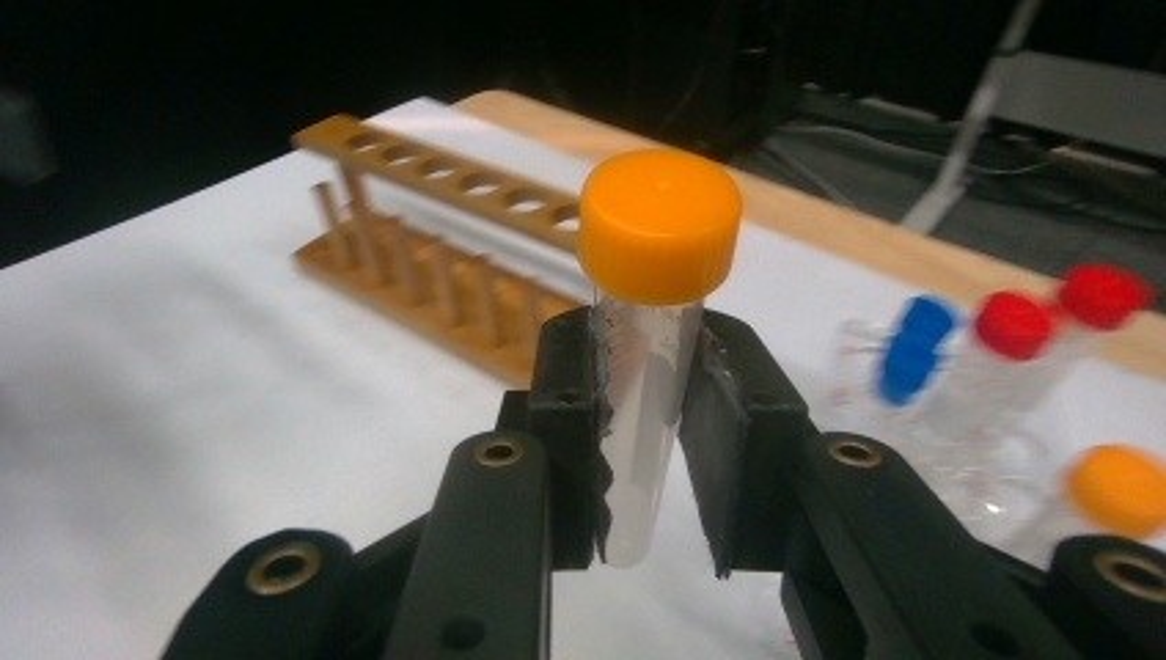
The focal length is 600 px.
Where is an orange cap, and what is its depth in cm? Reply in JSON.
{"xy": [658, 229], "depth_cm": 6.0}
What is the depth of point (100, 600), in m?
0.245
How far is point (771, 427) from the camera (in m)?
0.073
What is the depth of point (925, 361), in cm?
17.7
